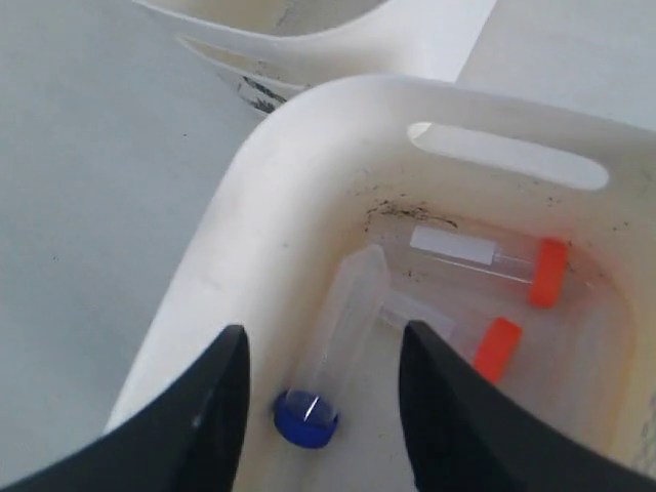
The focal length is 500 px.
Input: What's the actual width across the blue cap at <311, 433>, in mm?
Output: 36
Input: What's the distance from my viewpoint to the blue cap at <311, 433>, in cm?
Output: 27.5
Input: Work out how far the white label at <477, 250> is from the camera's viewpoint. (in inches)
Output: 11.2
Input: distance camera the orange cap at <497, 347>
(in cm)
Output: 25.9
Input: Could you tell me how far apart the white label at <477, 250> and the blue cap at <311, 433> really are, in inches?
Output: 5.4
